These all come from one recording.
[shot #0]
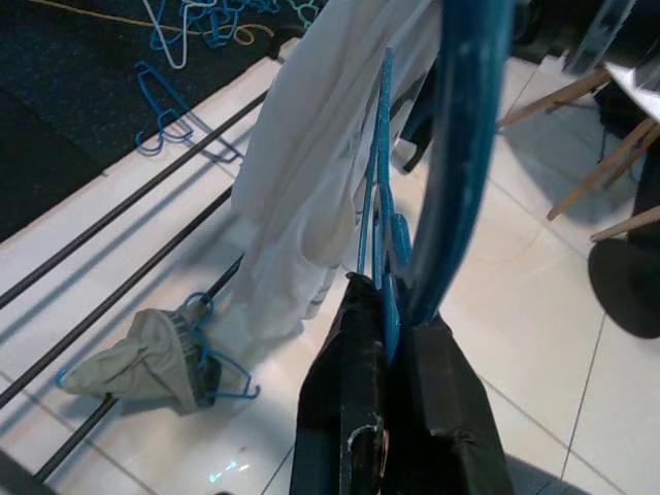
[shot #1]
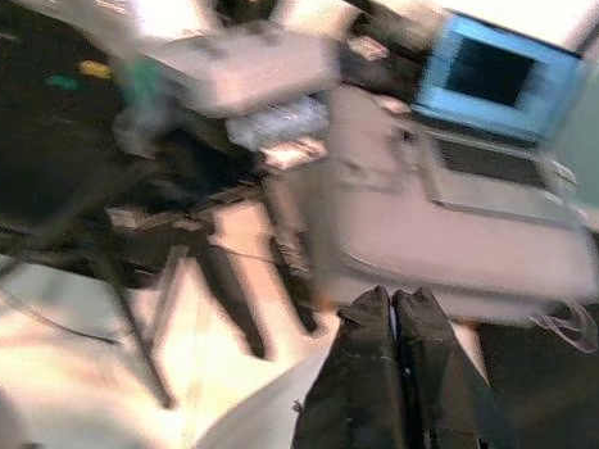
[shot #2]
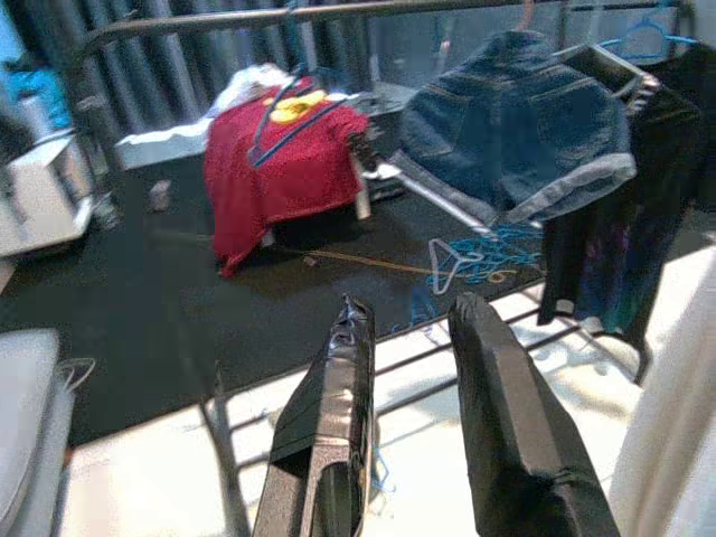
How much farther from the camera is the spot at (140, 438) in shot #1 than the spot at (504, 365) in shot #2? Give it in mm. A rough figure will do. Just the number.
802
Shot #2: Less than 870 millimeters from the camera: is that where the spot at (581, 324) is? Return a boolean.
false
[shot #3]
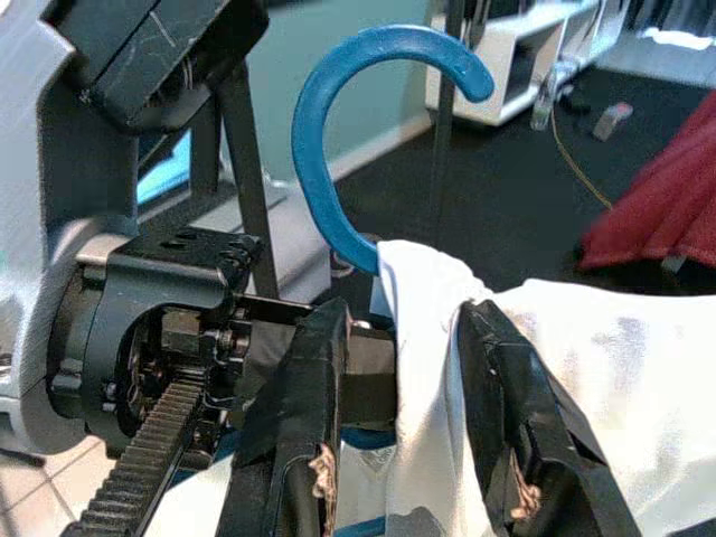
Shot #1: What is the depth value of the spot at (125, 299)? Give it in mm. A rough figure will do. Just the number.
730
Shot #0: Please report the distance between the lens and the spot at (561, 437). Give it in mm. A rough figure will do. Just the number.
1043
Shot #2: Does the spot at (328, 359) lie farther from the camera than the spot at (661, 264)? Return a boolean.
false
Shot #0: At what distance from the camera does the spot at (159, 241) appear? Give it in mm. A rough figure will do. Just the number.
860
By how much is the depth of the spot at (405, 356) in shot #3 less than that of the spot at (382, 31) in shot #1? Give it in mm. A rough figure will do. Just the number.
878
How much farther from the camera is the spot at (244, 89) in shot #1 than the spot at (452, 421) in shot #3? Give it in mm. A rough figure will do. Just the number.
94
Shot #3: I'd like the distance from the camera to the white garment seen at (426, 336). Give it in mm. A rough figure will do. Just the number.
108
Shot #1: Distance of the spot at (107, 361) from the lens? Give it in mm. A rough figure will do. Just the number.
934
